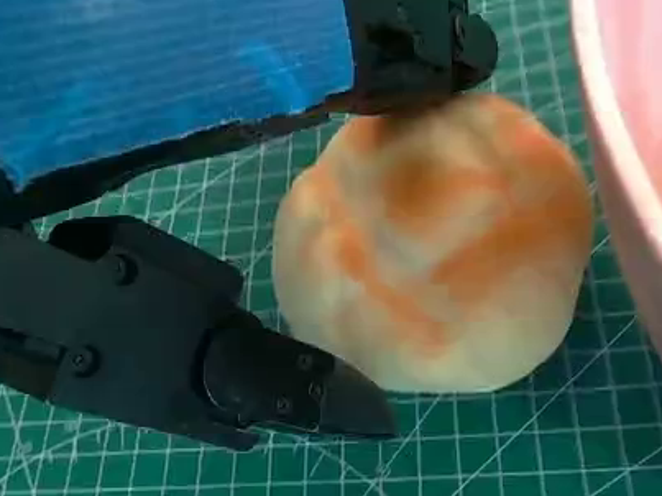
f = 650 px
The round bread roll at 437,252 appears at a camera distance of 136 millimeters.
The round bread roll at 437,252 lies at a distance from the surface at 355,145 of about 34 millimeters.
The camera sees the surface at 462,401 at a depth of 163 millimeters.
